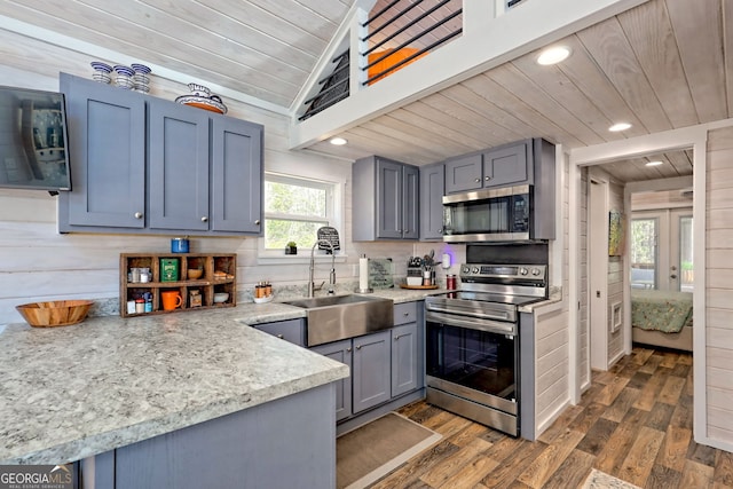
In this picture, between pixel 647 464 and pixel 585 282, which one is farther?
pixel 585 282

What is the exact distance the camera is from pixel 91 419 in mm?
796

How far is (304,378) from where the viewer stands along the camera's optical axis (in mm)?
1067

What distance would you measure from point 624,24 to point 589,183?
2432mm

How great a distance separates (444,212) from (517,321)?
1.18 meters

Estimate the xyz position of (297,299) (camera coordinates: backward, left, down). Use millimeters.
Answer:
(-2768, 549, 436)

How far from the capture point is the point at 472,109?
6.90ft

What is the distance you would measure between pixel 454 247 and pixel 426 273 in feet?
1.42

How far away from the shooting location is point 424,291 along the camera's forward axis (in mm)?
3301

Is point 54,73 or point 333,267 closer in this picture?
point 54,73

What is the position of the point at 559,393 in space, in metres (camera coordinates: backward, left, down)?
(-2.80, -1.55, 1.20)

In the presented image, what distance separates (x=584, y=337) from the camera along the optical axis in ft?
10.9

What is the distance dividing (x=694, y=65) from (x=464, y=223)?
5.64 feet

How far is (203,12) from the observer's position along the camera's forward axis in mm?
2021

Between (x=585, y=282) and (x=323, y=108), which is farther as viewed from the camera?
(x=585, y=282)

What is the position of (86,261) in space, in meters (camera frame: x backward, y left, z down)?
(-2.00, 1.61, 0.10)

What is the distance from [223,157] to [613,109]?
242 centimetres

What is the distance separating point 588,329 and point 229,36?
391cm

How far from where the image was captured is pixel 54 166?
161 cm

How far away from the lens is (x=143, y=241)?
7.16ft

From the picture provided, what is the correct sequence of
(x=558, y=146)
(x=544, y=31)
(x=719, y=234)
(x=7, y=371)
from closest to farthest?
(x=7, y=371), (x=544, y=31), (x=719, y=234), (x=558, y=146)

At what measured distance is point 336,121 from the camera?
94.4 inches

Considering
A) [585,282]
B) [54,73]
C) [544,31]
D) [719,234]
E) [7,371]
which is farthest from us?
[585,282]
